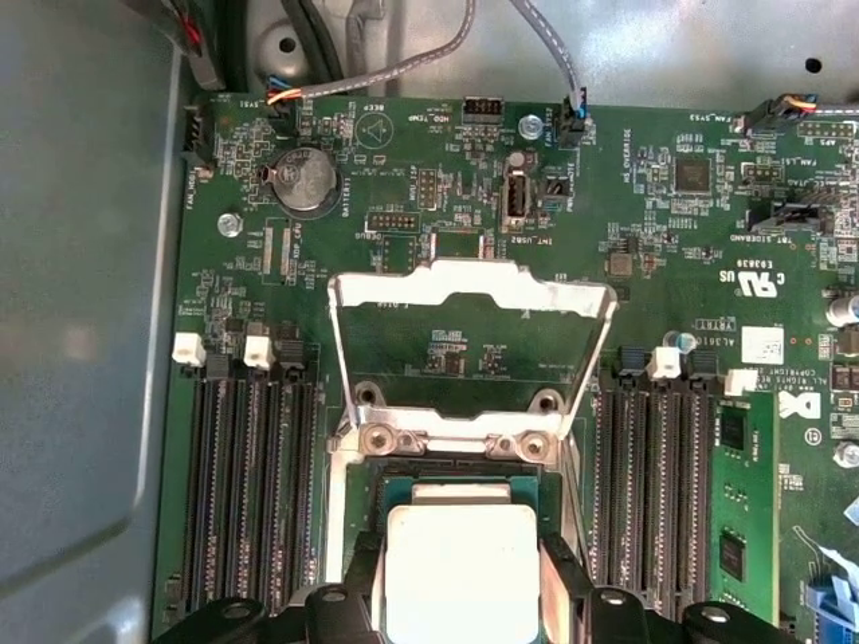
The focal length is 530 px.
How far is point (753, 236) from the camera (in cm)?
16.6
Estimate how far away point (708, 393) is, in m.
0.153
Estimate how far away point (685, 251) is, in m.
0.166
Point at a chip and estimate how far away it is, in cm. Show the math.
Pixel: (690, 168)
Edge pixels: (693, 157), (693, 192)
Span in the image = 192 - 157 = 35 px
Actual span ≈ 1.1 cm
Depth = focal length × actual span / span in the image = 530 × 1.1 / 35 = 16.7 cm
